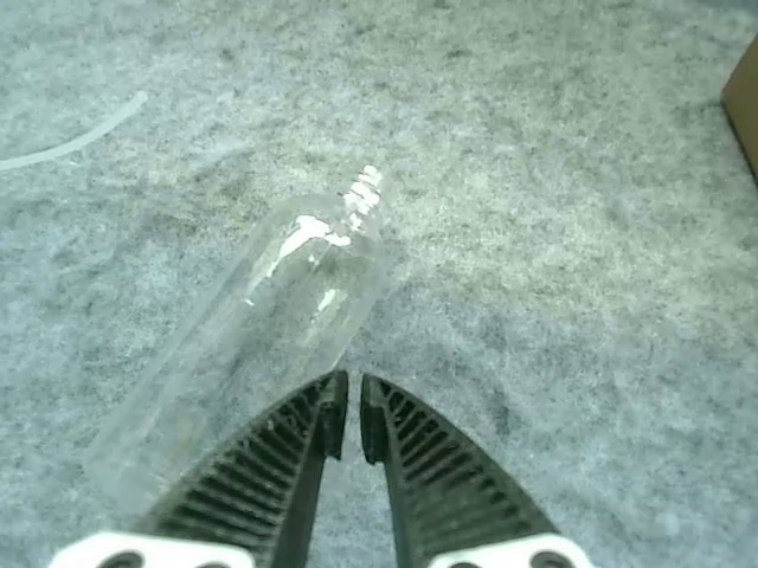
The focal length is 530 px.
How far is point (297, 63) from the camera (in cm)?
21.9
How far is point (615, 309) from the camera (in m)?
0.17
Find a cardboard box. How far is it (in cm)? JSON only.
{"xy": [740, 91], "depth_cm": 18.5}
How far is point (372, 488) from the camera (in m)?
0.16
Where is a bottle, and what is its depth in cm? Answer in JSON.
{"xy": [277, 320], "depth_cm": 17.8}
